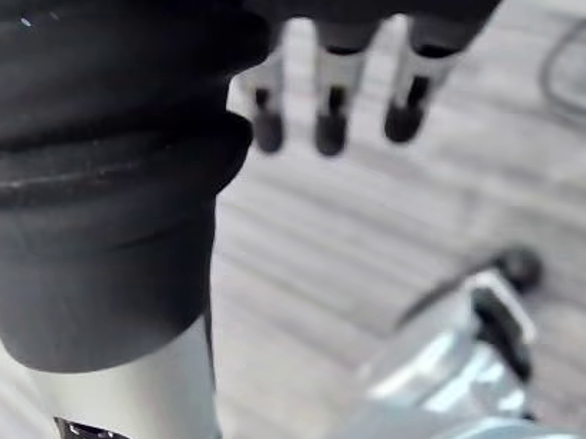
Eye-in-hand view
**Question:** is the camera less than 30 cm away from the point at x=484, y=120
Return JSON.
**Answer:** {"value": false}

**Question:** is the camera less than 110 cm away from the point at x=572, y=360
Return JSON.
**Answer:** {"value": true}

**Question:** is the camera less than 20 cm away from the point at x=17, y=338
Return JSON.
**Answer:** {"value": true}

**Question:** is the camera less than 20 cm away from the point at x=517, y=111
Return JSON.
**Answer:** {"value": false}

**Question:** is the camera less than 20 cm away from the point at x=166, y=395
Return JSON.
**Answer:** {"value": true}

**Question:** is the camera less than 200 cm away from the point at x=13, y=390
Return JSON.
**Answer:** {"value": true}

